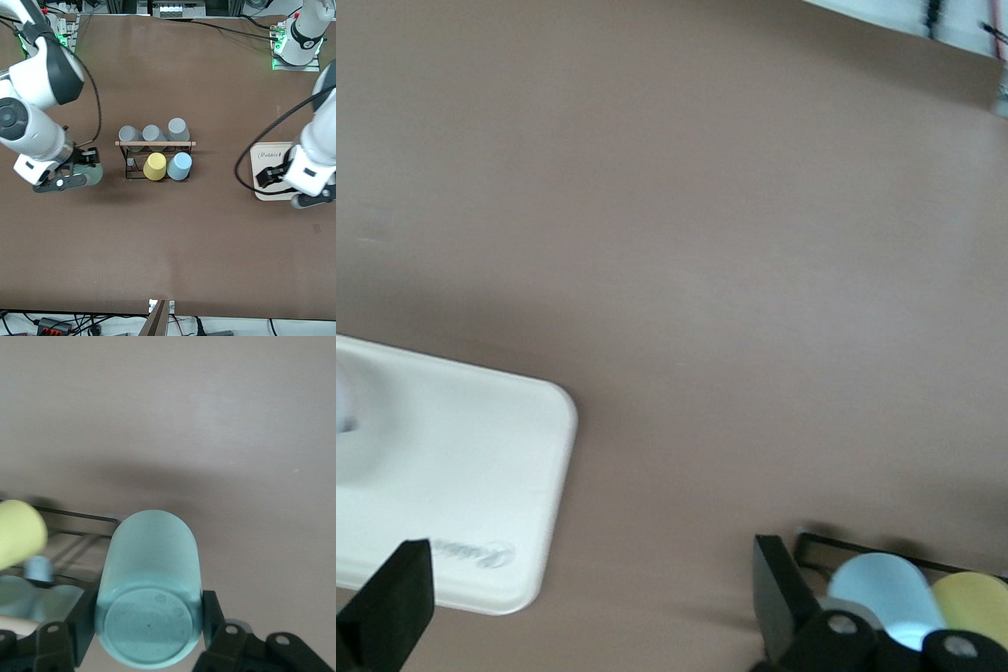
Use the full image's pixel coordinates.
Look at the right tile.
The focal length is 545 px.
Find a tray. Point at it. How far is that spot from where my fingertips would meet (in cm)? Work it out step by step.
Where the fingertips would meet: at (596, 547), depth ≈ 16.4 cm
Tray: at (457, 490), depth ≈ 48.5 cm
Ahead = object depth − fingertip depth = 48.5 − 16.4 = 32.1 cm
Right of the fingertips ≈ -14.5 cm
Down from the fingertips ≈ 7.1 cm
Straight-line distance = √(ahead² + right² + down²) = √(32.1² + (-14.5)² + 7.1²) = 35.9 cm
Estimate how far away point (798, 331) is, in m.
0.483
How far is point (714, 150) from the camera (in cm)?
46.3
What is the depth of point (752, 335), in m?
0.482
